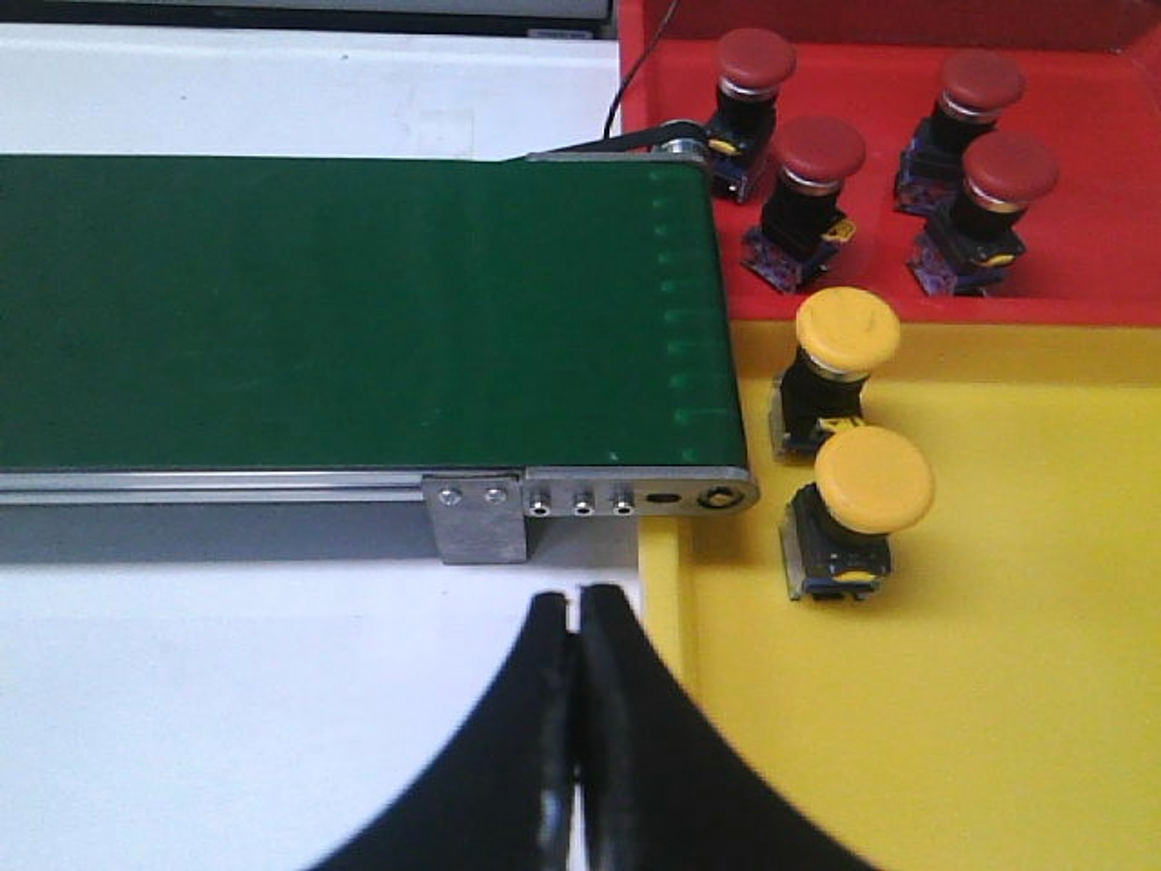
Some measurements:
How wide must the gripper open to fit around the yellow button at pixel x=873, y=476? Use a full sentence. The yellow button at pixel x=873, y=476 has a width of 36 millimetres.
